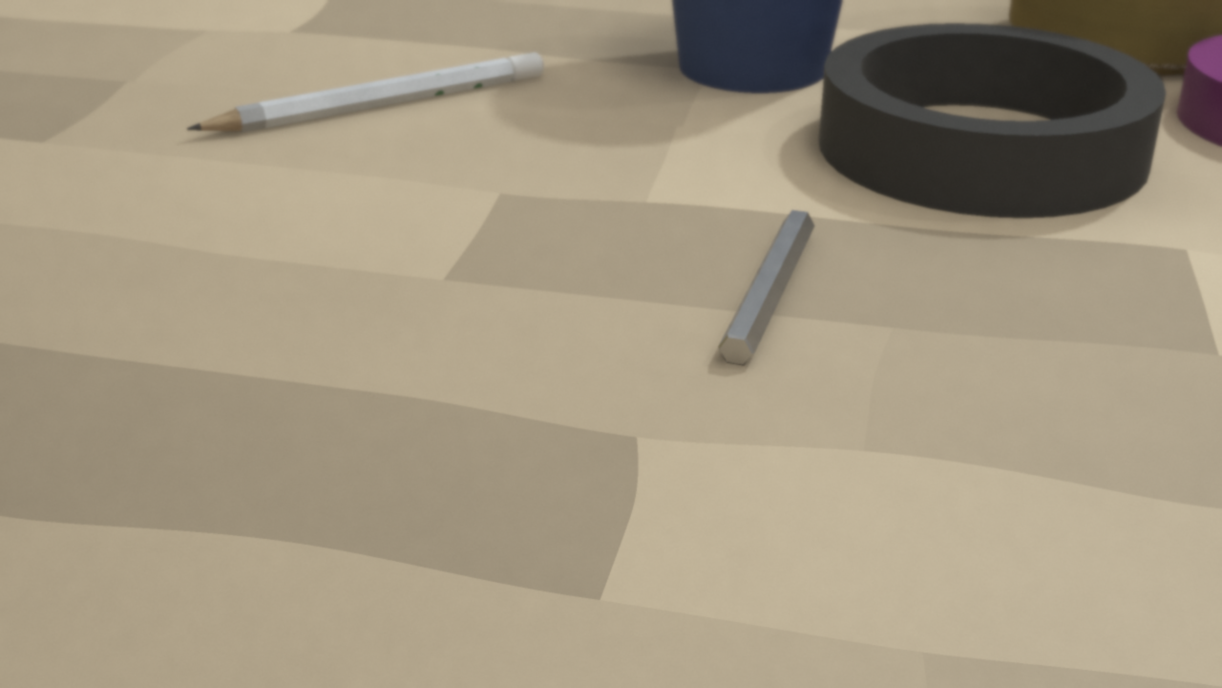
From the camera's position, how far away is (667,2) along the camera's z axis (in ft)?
1.89

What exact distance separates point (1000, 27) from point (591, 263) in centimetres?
17.9

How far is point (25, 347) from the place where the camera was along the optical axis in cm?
33.9

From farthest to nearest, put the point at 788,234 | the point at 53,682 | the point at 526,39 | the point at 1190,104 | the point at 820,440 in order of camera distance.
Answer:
the point at 526,39
the point at 1190,104
the point at 788,234
the point at 820,440
the point at 53,682

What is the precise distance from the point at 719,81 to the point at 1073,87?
0.11 m

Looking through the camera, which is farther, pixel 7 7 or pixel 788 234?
pixel 7 7

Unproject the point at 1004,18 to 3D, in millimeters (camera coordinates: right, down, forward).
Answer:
(149, -123, 561)

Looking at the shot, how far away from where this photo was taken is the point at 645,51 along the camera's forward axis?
0.53 meters

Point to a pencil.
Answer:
(373, 94)

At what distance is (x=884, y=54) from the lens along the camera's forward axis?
1.506ft

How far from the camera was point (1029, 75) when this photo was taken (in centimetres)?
46.8

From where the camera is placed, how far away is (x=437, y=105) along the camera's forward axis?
1.562ft

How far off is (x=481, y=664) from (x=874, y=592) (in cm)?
7.1

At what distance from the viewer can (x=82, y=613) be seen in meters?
0.26

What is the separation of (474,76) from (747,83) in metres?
0.09

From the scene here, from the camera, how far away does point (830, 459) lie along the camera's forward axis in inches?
11.88

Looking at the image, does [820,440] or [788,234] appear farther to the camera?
[788,234]

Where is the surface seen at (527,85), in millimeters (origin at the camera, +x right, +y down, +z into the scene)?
(-28, -86, 493)
